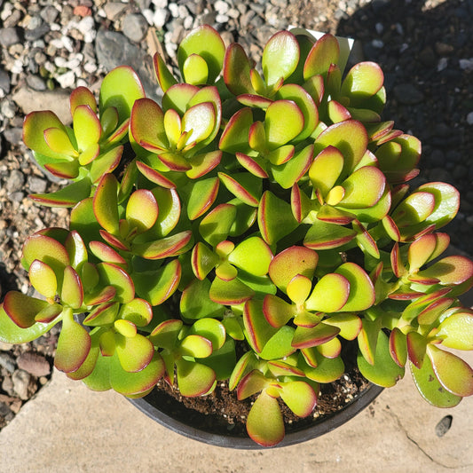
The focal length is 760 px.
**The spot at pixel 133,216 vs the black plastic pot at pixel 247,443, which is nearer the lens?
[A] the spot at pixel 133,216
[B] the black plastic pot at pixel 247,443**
[A]

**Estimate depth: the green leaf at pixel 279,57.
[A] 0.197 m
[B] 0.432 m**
[B]

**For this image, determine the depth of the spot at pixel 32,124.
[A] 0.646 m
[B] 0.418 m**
[B]

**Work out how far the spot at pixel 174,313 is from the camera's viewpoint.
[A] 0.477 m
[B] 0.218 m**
[A]

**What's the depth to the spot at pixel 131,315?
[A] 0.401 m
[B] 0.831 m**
[A]

